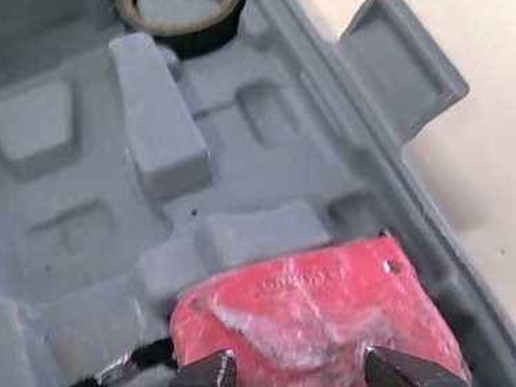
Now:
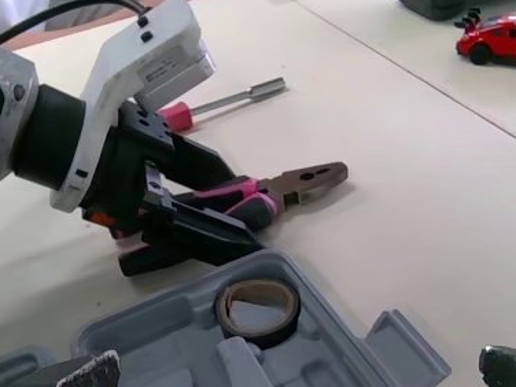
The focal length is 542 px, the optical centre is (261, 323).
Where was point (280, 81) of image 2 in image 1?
out of view
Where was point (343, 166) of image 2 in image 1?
out of view
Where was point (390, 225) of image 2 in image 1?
out of view
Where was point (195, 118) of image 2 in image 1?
out of view
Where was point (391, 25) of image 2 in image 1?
out of view
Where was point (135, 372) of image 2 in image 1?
out of view
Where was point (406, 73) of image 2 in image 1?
out of view
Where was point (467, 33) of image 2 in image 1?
out of view
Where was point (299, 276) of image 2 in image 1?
out of view
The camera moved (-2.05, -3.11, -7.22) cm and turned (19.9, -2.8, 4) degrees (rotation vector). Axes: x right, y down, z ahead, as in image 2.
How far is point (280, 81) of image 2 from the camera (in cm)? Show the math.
In image 1: out of view, so can't triangulate
Estimated depth ≈ 44.4 cm
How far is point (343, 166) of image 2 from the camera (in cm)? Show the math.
In image 1: out of view, so can't triangulate
Estimated depth ≈ 34.2 cm
